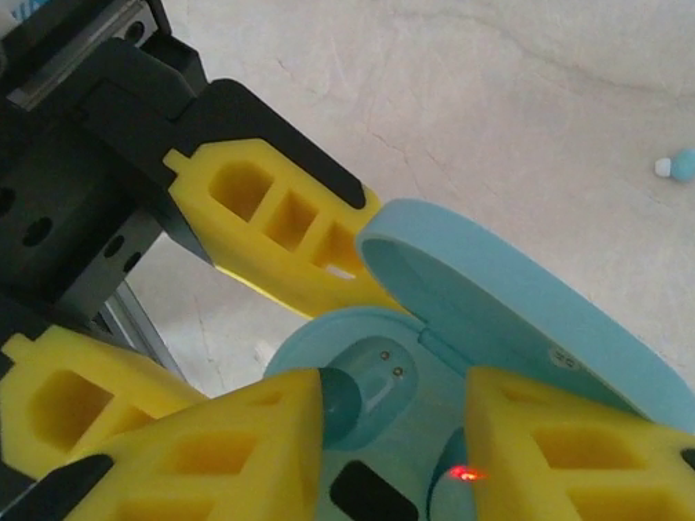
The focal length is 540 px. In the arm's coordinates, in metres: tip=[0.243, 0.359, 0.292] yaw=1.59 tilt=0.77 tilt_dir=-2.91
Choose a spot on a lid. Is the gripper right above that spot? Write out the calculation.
Lid: at (599, 365)
Spot straight below the gripper: (402, 392)
Gap right in the image ≈ 0.032 m
Gap up in the image ≈ 0.004 m
Image right, in the arm's axes = (cos(yaw), sin(yaw)) = (cos(1.59), sin(1.59)) = (-0.019, 1.000)
Image up, in the arm's axes = (-sin(yaw), cos(yaw)) = (-1.000, -0.019)
Move = gap right · image right + gap up · image up = 0.032 · (-0.019, 1.000) + 0.004 · (-1.000, -0.019) = (-0.005, 0.032) m
Goal = tip + move = (0.243, 0.359) + (-0.005, 0.032) = (0.238, 0.391) m
Length of the move = √((-0.005)² + 0.032²) = 0.032 m
Lined up (within 0.02 m)? 0.032 ≥ 0.02, so no
